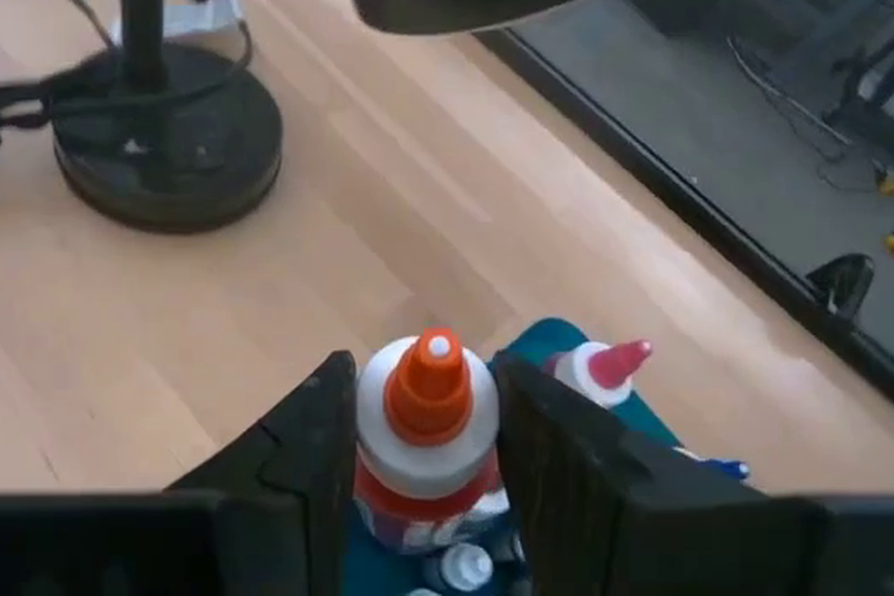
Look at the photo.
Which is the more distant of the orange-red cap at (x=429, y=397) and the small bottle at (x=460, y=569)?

Looks like the small bottle.

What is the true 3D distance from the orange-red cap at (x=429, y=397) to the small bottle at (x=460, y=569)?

About 16 cm.

